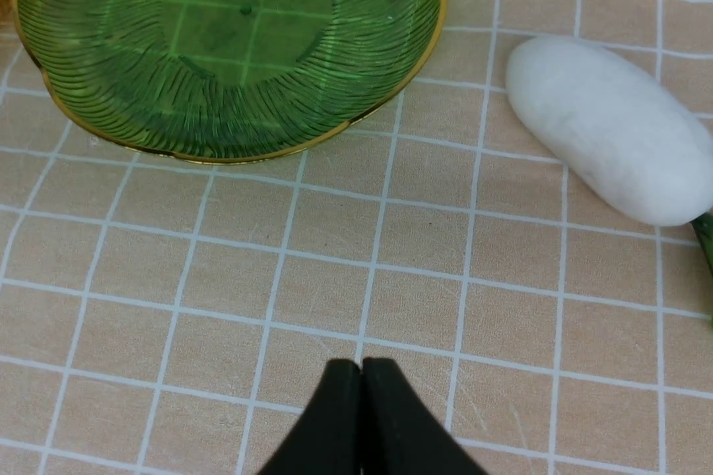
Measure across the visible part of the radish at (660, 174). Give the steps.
Actual span ≈ 5.9 cm
Edges: (620, 211), (708, 131)
Span in pixels = √((708 − 620)² + (211 − 131)²) = 119 px
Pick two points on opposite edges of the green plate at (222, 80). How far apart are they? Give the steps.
Actual span ≈ 19.9 cm
Edges: (44, 81), (409, 81)
Span in pixels = 409 − 44 = 365 px
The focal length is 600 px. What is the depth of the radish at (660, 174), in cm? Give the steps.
Distance from the camera = focal length × actual span / span in pixels = 600 × 5.9 / 119 = 29.7 cm
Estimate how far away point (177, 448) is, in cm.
30.1
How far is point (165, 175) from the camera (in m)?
0.343
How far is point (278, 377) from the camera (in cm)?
30.8
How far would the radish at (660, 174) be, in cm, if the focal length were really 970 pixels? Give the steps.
Distance from the camera = focal length × actual span / span in pixels = 970 × 5.9 / 119 = 48.1 cm
